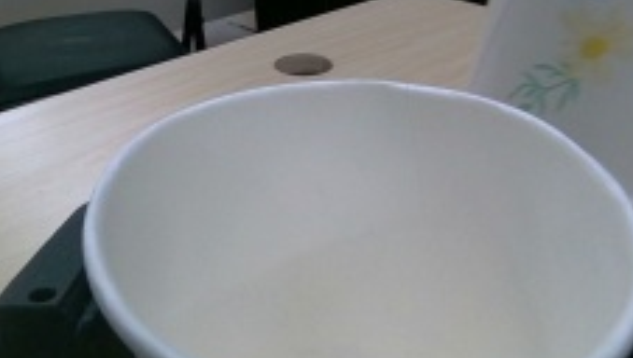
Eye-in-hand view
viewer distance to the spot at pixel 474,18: 620 millimetres
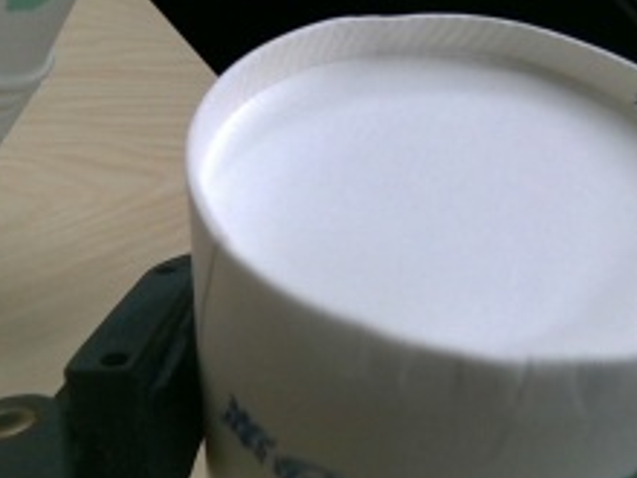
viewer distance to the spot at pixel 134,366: 68 millimetres
